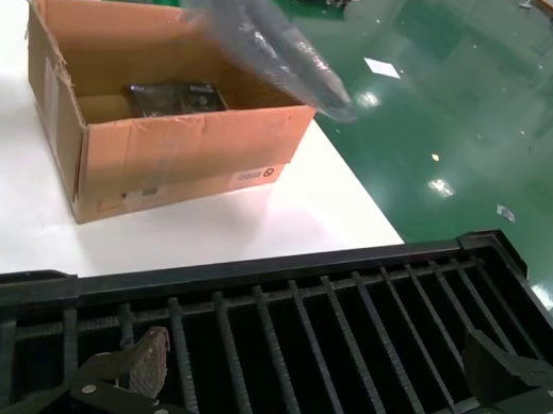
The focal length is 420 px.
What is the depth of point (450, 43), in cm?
416.1
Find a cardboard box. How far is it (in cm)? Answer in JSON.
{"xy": [122, 163], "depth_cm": 46.6}
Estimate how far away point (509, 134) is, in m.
3.133
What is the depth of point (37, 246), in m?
0.468
